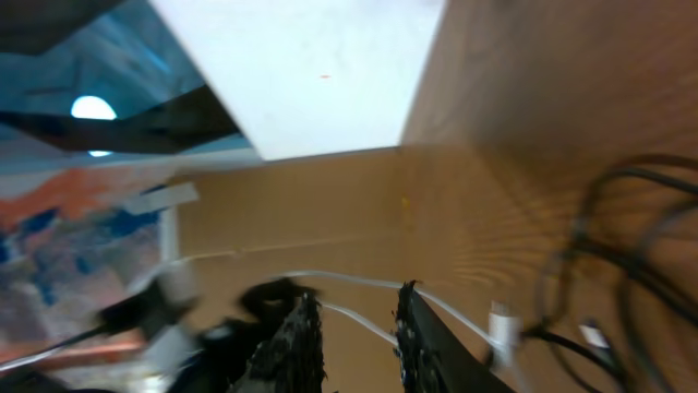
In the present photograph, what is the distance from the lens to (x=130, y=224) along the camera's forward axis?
34.62 inches

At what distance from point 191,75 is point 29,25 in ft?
0.69

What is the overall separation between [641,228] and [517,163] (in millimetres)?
133

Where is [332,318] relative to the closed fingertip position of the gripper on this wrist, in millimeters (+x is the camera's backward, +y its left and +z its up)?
(-719, 31, -250)

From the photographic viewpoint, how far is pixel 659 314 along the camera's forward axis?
18.6 centimetres

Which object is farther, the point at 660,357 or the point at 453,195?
the point at 453,195

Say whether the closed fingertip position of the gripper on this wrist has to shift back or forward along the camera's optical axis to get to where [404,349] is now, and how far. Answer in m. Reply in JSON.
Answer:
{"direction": "back", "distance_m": 0.027}

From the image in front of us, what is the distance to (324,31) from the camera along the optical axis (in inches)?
18.70

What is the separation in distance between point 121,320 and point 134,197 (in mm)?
737

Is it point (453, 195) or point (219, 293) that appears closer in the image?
point (453, 195)

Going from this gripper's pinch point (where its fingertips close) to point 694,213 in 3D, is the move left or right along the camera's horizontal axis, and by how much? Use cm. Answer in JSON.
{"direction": "right", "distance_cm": 16.1}

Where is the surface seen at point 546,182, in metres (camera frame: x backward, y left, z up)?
(-0.275, -0.157, 0.009)

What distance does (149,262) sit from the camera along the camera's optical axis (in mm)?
854

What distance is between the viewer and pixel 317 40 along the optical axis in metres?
0.49

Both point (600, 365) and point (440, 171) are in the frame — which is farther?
point (440, 171)

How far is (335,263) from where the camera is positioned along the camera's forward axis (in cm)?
84.6

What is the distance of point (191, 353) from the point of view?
0.26 metres

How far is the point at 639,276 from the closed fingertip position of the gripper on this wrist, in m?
0.19

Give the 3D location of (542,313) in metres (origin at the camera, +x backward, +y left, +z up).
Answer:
(-0.302, -0.169, -0.103)

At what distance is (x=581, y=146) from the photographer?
0.754 feet

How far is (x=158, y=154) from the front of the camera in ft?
3.01

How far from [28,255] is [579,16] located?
1.16m

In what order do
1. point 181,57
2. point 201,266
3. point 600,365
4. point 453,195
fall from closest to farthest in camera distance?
point 600,365, point 453,195, point 181,57, point 201,266

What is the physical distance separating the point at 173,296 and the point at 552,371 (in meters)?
0.32

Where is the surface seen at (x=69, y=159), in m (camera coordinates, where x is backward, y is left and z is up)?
(-0.921, 0.726, 0.091)

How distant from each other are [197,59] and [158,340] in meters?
0.40

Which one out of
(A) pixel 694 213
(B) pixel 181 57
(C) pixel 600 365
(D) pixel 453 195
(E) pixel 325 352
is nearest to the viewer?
(A) pixel 694 213
